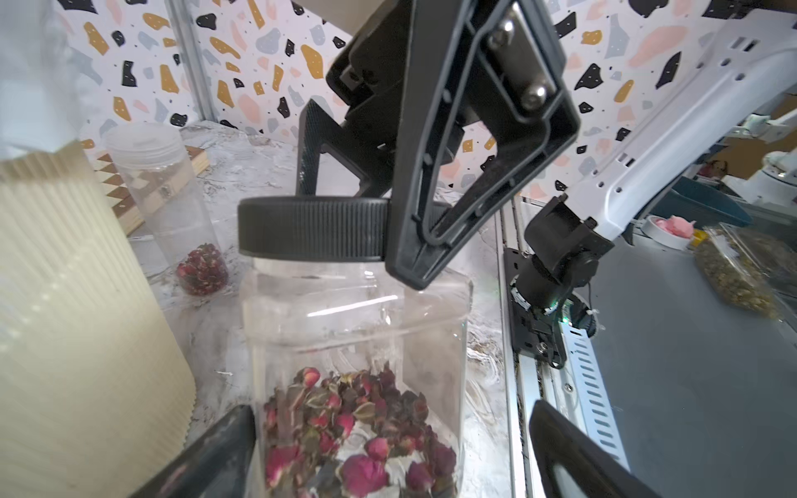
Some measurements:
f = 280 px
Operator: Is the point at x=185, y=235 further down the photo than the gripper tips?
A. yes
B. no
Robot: B. no
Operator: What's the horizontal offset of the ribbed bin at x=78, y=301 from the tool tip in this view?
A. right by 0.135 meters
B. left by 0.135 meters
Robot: B. left by 0.135 meters
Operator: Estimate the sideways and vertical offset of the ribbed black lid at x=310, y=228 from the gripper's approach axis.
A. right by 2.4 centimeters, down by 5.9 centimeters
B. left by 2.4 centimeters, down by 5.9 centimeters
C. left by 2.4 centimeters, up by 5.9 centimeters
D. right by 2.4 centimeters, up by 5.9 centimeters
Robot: C. left by 2.4 centimeters, up by 5.9 centimeters
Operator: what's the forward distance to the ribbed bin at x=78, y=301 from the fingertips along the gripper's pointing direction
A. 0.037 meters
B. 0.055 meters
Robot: A. 0.037 meters
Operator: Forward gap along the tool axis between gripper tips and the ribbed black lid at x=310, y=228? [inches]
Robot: 0.5 inches.
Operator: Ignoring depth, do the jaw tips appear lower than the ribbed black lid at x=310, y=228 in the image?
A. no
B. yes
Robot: B. yes
